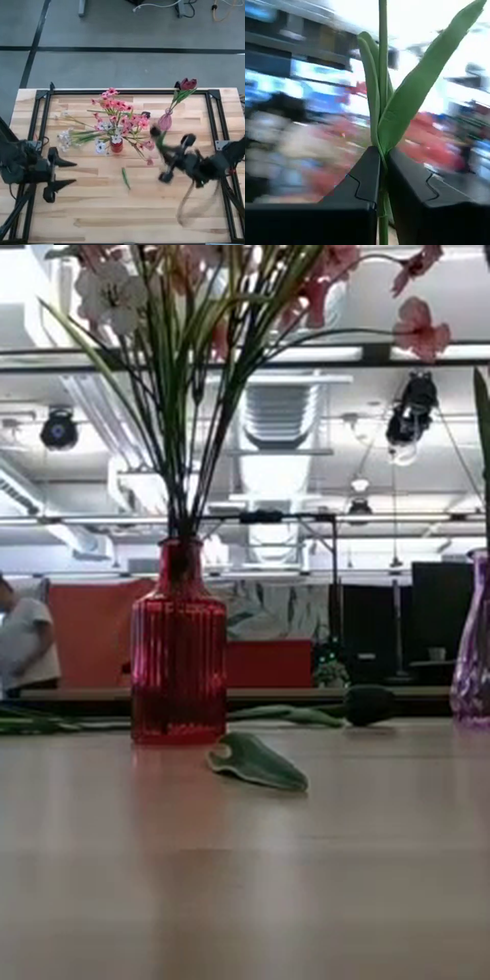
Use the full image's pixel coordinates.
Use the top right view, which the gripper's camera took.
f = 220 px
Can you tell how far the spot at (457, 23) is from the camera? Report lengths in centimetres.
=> 11.2 cm
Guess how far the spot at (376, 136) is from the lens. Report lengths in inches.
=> 4.0 in
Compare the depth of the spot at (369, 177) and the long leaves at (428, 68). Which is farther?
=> The long leaves at (428, 68)
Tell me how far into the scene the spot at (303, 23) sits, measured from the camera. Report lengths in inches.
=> 146.0 in
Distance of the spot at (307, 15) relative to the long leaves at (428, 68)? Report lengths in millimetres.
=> 4189 mm
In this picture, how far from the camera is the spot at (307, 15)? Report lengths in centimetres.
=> 373.7 cm
